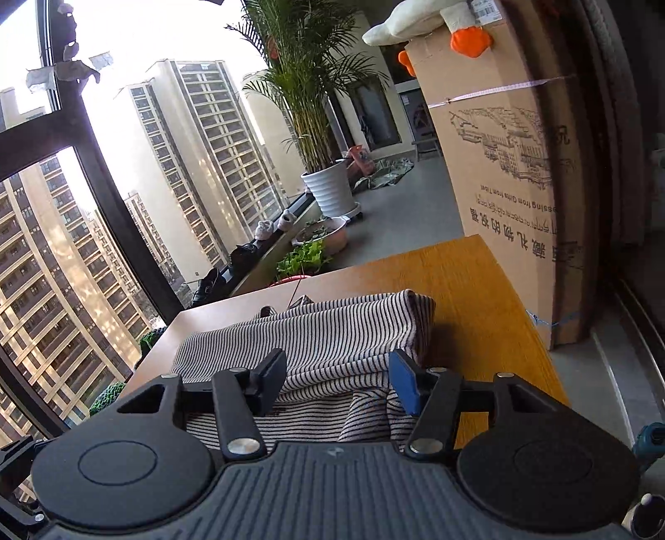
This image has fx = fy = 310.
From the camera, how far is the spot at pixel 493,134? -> 23.1 inches, roughly.
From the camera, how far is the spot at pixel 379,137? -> 144.6 inches, roughly.
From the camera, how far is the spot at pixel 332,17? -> 62.4 inches, roughly.
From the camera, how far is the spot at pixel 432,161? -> 96.2 inches, roughly.
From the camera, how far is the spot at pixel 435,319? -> 10.7 inches, roughly.
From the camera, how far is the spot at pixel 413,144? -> 123.2 inches, roughly.
